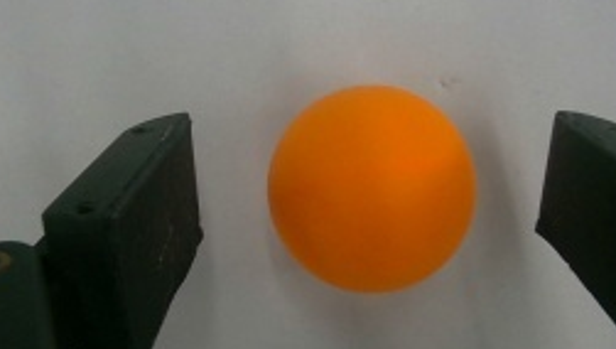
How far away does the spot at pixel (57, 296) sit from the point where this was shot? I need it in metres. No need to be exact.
0.07 metres

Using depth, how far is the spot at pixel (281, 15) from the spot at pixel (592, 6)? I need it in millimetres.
73 millimetres

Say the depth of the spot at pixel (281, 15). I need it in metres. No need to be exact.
0.12 metres

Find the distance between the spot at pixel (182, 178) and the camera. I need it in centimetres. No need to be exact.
9 centimetres

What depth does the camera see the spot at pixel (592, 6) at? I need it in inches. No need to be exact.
5 inches

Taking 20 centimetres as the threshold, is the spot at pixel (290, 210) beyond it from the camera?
No

